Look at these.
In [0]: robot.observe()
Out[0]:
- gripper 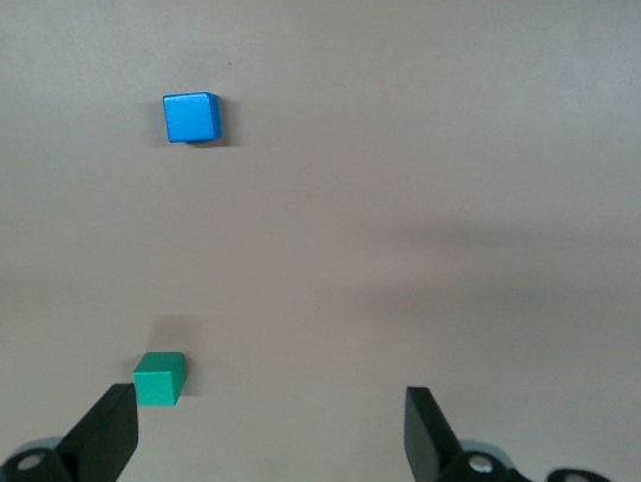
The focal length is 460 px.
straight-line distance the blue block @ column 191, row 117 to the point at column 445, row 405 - 503 mm
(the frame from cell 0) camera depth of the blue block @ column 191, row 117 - 479 mm
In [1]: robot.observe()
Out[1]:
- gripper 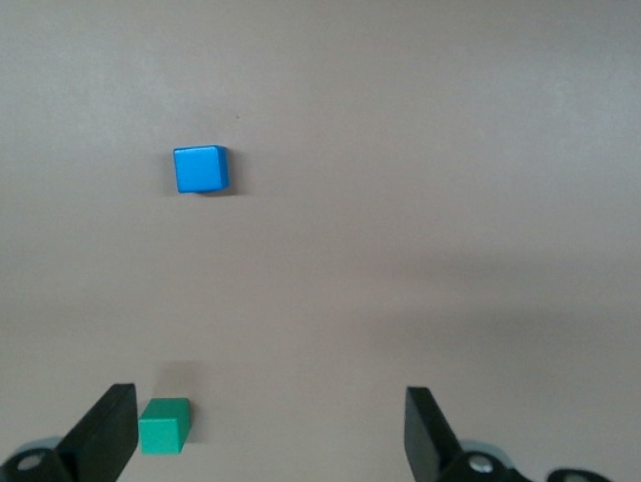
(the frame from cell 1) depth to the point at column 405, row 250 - 575 mm
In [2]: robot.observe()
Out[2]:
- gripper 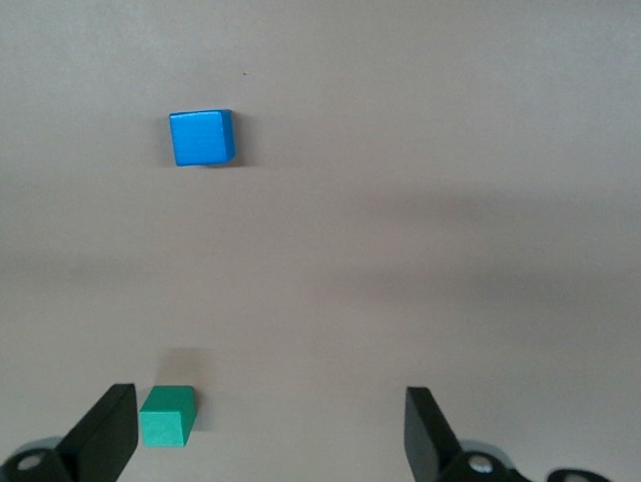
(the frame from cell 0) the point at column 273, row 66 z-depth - 514 mm
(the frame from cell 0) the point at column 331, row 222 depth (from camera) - 566 mm
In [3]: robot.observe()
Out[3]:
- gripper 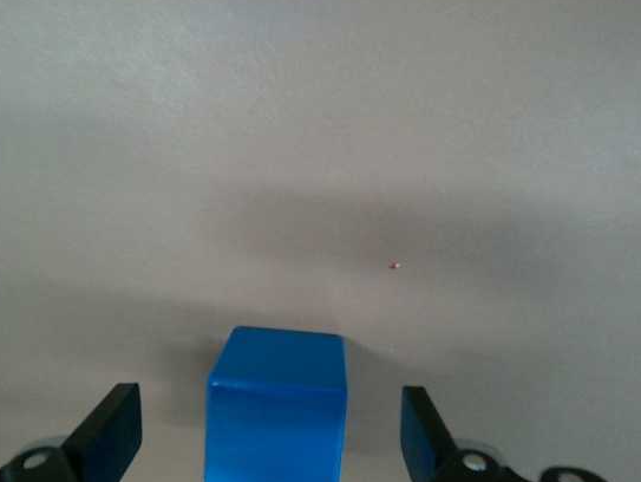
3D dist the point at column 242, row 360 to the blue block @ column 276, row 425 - 27 mm
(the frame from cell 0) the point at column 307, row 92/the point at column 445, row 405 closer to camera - The point at column 307, row 92
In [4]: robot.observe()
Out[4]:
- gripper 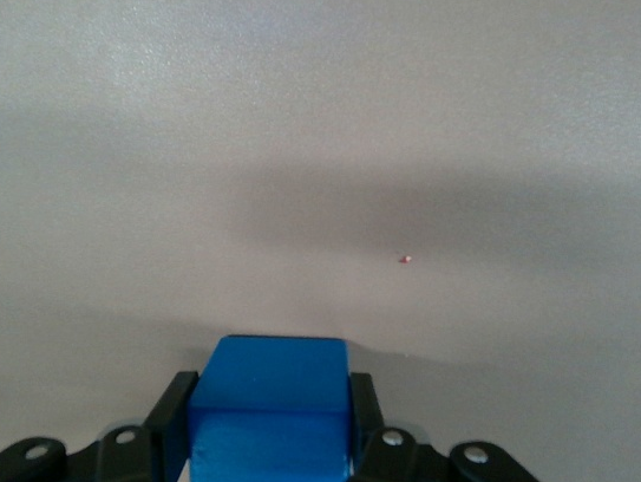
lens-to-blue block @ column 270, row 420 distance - 136 mm
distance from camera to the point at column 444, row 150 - 160 mm
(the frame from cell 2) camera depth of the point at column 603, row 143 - 479 mm
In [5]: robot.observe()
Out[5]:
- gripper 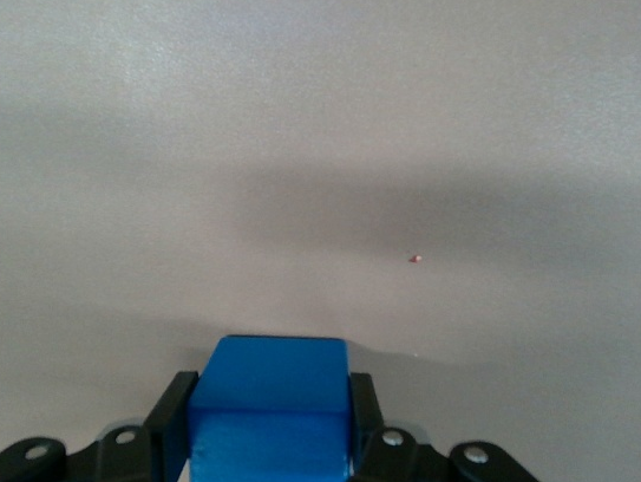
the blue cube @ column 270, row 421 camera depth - 136 mm
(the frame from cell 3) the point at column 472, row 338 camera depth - 205 mm
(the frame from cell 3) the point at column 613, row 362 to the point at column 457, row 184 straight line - 108 mm
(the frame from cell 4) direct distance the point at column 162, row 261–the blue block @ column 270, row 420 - 75 mm
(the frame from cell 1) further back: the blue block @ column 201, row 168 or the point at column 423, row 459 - The blue block @ column 201, row 168
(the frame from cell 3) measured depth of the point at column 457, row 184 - 190 mm
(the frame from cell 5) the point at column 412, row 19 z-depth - 150 mm
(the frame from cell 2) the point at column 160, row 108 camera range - 459 mm
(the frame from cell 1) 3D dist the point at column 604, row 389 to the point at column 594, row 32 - 453 mm
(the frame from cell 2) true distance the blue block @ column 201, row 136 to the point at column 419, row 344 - 340 mm
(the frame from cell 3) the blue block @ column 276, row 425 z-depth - 162 mm
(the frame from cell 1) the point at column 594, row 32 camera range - 534 mm
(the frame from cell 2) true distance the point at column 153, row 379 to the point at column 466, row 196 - 427 mm
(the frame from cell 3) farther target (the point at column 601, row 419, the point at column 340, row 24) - The point at column 601, row 419
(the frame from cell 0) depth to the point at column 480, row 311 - 606 mm
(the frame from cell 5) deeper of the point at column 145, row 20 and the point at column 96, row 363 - The point at column 96, row 363
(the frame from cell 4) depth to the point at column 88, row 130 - 163 mm
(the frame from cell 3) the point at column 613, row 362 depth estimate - 207 mm
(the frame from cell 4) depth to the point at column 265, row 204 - 167 mm
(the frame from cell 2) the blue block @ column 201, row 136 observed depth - 423 mm
